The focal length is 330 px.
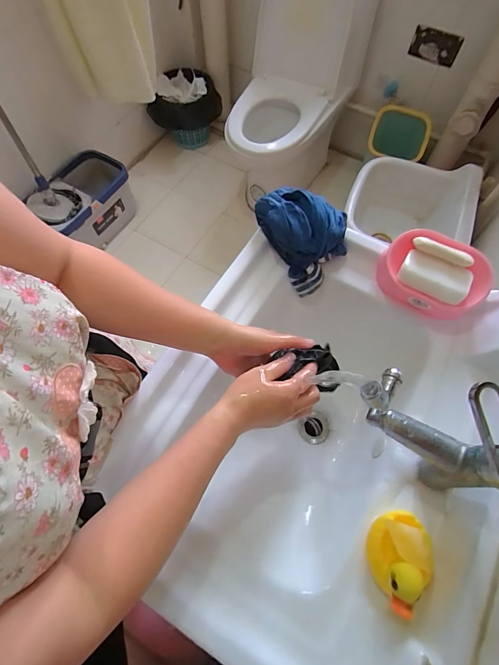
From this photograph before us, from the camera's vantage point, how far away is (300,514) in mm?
514

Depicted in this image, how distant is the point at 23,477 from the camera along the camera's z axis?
193 mm

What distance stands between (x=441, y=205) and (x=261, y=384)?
119.1cm

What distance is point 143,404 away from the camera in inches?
18.82

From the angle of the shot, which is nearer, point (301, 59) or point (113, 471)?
point (113, 471)

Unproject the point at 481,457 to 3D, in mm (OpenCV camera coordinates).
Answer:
(237, 128, 337)

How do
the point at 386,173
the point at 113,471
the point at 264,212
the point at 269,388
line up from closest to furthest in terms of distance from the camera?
the point at 269,388
the point at 113,471
the point at 264,212
the point at 386,173

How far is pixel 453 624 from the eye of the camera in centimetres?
35.4

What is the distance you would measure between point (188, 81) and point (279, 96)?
0.588m

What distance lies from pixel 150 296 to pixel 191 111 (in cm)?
170.1

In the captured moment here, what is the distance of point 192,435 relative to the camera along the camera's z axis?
0.356m

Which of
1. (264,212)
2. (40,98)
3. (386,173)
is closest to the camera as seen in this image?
(264,212)

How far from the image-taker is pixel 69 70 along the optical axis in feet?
4.180

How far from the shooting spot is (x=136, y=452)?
0.460 m

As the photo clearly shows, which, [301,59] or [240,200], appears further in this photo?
[240,200]

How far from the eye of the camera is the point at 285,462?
0.583m

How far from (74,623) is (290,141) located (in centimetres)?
138.9

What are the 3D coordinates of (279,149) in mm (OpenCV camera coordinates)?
(112, -687, 1253)

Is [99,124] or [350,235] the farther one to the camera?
[99,124]

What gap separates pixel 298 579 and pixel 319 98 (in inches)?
63.67

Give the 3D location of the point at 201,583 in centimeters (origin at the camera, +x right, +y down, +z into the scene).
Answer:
(-5.7, 29.9, 39.8)

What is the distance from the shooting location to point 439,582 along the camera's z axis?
39.1cm

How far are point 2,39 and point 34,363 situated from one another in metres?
1.574
